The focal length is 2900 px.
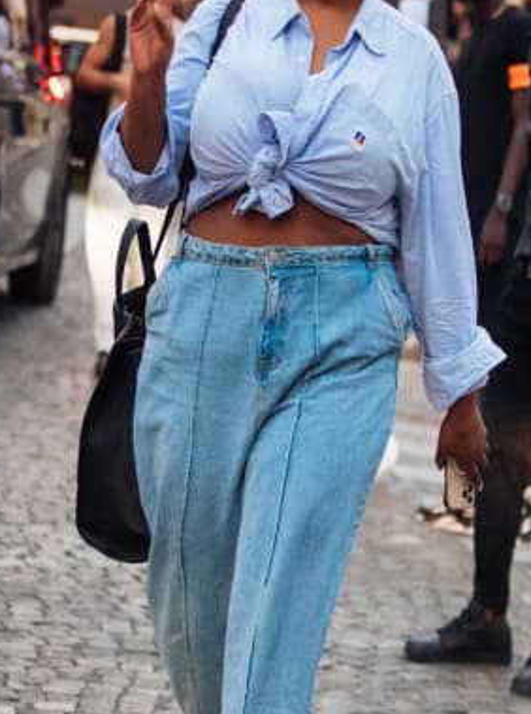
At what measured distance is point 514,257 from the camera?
7.63 meters

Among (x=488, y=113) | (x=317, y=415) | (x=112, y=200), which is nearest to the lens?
(x=317, y=415)

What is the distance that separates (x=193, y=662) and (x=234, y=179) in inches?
32.0

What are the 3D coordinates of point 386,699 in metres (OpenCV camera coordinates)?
(0.30, 0.85, 7.16)

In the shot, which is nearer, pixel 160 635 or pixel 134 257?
pixel 160 635

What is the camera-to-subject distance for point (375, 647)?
7.83 meters

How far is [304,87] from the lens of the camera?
15.5ft

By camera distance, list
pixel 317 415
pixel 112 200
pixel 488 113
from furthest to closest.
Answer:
pixel 112 200
pixel 488 113
pixel 317 415

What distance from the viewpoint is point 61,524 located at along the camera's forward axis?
927cm

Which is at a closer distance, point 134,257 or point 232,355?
point 232,355

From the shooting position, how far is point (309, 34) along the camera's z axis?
4.81 meters

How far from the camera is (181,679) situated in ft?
16.1

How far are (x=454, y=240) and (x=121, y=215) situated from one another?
23.6ft

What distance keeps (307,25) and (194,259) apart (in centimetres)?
43

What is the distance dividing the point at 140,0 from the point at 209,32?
0.19 meters

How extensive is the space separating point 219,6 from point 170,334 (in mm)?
558

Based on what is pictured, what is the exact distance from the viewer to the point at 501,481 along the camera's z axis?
7618 mm

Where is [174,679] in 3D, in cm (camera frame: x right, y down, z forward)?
(-15, 54, 490)

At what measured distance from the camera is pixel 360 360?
4.78 metres

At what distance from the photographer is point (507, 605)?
7.84 metres

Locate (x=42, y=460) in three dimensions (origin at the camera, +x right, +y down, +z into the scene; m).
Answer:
(-0.81, 0.38, 10.53)

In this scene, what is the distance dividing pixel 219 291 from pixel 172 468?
305mm

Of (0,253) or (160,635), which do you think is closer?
(160,635)
